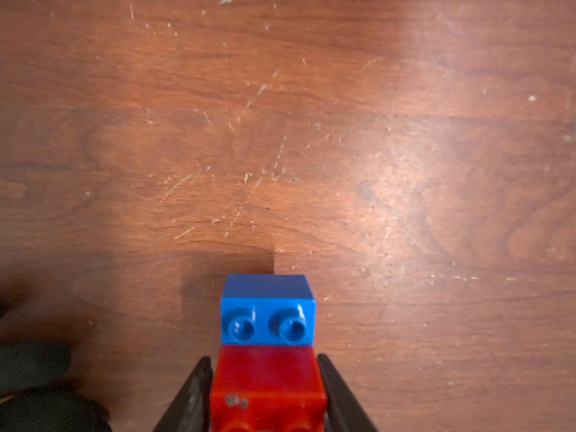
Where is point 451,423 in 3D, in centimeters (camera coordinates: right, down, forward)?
(9.3, 11.2, 15.6)

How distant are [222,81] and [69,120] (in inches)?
2.70

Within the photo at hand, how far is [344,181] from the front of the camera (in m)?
0.120

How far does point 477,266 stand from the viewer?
136mm

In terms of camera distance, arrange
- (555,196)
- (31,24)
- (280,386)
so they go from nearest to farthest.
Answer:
(280,386)
(31,24)
(555,196)

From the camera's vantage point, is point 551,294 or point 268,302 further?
point 551,294

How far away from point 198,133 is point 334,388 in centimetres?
10.3

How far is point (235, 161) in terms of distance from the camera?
114 millimetres

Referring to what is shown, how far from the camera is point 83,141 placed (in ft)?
0.346

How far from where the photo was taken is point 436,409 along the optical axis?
0.153m

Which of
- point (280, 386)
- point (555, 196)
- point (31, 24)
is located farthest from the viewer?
point (555, 196)

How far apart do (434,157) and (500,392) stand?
133 mm

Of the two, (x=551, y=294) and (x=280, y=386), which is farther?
(x=551, y=294)

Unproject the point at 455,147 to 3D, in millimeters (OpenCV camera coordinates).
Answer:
(75, -29, 122)

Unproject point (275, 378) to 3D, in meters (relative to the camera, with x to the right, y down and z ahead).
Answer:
(-0.004, 0.044, 0.075)

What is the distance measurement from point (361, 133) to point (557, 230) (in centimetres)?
10.7

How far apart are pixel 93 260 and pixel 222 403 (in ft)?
0.310

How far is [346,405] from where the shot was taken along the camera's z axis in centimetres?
7.0

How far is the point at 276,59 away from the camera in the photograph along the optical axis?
107mm

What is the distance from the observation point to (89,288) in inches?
4.66

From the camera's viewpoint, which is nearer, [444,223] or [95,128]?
[95,128]

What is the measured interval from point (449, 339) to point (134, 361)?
16.7 centimetres

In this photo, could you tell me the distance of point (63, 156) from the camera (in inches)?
4.17
